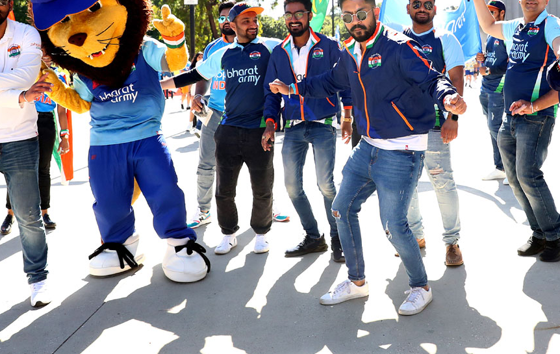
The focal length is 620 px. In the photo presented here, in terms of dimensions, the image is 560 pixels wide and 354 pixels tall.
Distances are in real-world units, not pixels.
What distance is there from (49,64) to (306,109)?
1918 mm

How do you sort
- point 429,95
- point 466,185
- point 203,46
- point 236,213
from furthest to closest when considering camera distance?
point 203,46
point 466,185
point 236,213
point 429,95

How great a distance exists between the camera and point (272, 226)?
601 cm

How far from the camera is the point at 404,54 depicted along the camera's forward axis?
11.7 feet

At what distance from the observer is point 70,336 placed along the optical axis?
3645mm

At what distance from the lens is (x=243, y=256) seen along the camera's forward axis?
506cm

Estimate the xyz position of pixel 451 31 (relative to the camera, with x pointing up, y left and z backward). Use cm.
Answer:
(167, -197, -706)

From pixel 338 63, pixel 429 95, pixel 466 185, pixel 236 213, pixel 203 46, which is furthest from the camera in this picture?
pixel 203 46

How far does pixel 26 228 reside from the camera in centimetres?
412

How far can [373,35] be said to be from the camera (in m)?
3.68

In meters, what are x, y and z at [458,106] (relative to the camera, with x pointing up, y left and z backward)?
(0.38, -0.97, -3.33)

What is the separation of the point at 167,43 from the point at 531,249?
3.12 m

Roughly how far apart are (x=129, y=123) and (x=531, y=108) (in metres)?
2.80

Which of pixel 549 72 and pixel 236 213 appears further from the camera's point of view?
pixel 236 213

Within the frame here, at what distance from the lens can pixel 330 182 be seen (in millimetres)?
4903

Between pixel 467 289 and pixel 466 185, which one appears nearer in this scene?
pixel 467 289

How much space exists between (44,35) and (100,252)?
1610 millimetres

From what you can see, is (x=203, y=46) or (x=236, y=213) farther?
(x=203, y=46)

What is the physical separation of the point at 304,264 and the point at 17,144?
7.32 feet

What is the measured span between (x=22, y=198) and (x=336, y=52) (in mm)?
2463

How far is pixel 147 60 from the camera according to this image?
4.52 metres

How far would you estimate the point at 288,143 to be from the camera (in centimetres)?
489

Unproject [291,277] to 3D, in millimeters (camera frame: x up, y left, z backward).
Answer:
(-735, -84, -4532)
